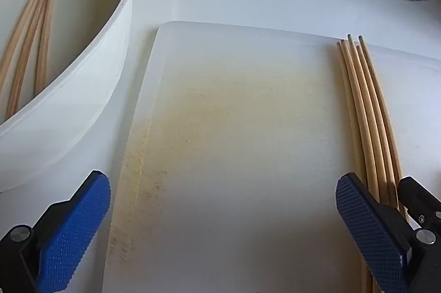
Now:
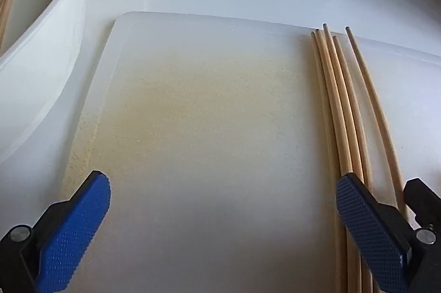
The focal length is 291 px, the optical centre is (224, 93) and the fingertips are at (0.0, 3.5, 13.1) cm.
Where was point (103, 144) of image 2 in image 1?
[155, 145]
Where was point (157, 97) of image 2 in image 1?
[203, 102]
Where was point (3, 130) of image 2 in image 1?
[61, 132]
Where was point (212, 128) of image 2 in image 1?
[252, 130]
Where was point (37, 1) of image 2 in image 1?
[79, 9]
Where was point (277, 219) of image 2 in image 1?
[309, 212]
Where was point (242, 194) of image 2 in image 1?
[278, 190]
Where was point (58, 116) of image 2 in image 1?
[108, 119]
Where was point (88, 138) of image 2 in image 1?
[141, 139]
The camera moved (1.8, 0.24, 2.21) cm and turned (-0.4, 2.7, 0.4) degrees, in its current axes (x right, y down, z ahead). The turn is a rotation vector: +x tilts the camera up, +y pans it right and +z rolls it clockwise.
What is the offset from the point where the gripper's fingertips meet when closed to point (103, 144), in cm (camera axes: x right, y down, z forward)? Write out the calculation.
Same point in image 1: (155, 145)
Lens distortion: too large to triangulate
Estimated depth ≈ 15.7 cm
Right of the camera ≈ -7.0 cm
Down from the camera ≈ 3.0 cm
Offset = (right, down, depth) − fingertips = (-7.0, 3.0, 15.7) − (0.0, 3.5, 13.1) = (-7.0, -0.5, 2.6) cm
Between the fingers? no
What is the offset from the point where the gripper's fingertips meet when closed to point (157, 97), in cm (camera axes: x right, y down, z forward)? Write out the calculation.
Same point in image 1: (203, 102)
Lens distortion: small
Without the rotation = (203, 102) rotated by (0.4, -2.7, -0.4) degrees = (189, 100)
Shift in x = 189 − 157 = 32 px
Pixels from centre = 189 − 224 = -35 px
Depth = (focal length × move right − pixels from centre × move ahead) ÷ shift = (291 × 1.8 − (-35) × 2.21) ÷ 32 = (523.8 − (-77.35)) ÷ 32 = 601.15 ÷ 32 = 18.8 cm
Right of the camera = (x − centre x) × depth ÷ focal length = (157 − 224) × 18.8 ÷ 291 = -4.3 cm
Down from the camera = (y − centre y) × depth ÷ focal length = (97 − 93) × 18.8 ÷ 291 = 0.3 cm
Offset = (right, down, depth) − fingertips = (-4.3, 0.3, 18.8) − (0.0, 3.5, 13.1) = (-4.3, -3.2, 5.7) cm
Between the fingers? no
